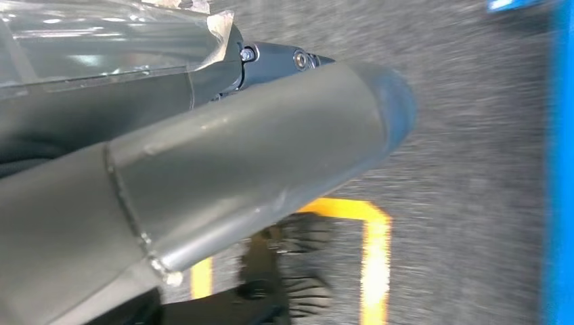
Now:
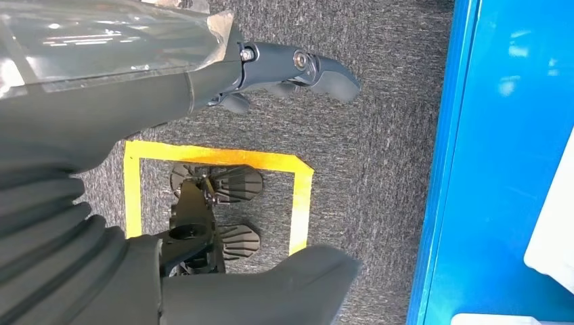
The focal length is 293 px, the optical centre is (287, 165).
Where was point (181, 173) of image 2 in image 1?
hidden
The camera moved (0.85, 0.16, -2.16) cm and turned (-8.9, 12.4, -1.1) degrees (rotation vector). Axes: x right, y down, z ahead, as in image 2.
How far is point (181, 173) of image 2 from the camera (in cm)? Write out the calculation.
Match in image 1: hidden, so can't triangulate
Depth ≈ 44.4 cm
